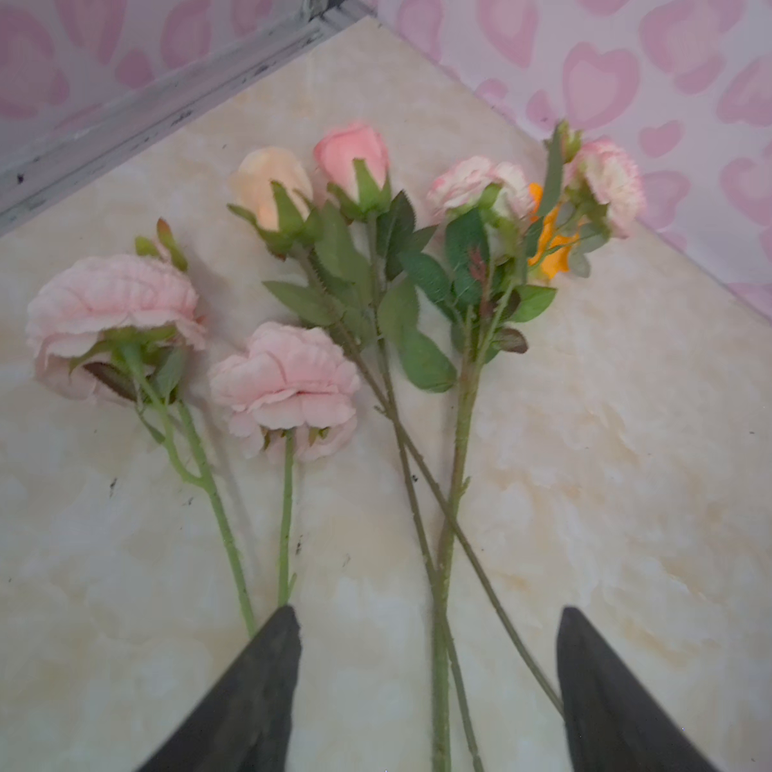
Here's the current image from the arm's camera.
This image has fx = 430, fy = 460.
<question>Would a right-to-left scan of this photo reach the bouquet @ (x=116, y=330) before the stem @ (x=287, y=480)?</question>
<answer>no</answer>
<question>Suppose someone mistakenly exchanged the positions of the bouquet @ (x=116, y=330) and the stem @ (x=287, y=480). Would the stem @ (x=287, y=480) end up on the right or left of the bouquet @ (x=116, y=330) from this camera's view?</question>
<answer>left</answer>
